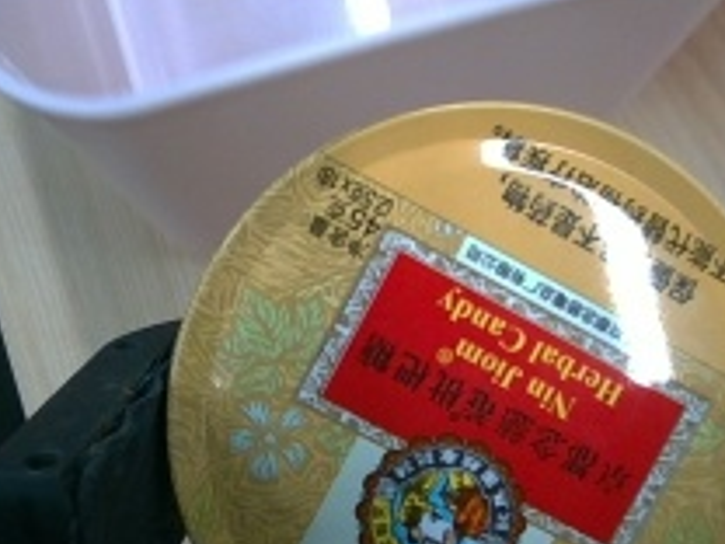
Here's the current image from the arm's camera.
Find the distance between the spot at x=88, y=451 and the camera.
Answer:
6.7 centimeters
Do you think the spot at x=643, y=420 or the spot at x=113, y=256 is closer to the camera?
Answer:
The spot at x=643, y=420
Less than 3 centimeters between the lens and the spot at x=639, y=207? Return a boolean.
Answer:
False
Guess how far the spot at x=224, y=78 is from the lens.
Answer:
12.5 centimeters
